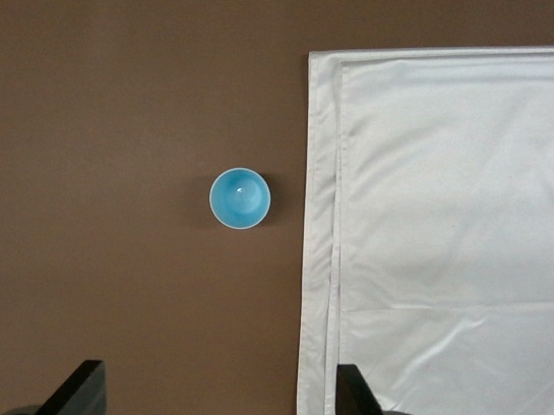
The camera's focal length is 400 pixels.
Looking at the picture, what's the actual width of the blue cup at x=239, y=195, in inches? 3.3in.
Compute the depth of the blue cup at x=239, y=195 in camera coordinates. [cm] 57.5cm.
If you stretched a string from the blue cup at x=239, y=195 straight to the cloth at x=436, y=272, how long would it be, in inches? 12.2in.
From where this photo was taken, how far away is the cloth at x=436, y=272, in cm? 57.4cm.
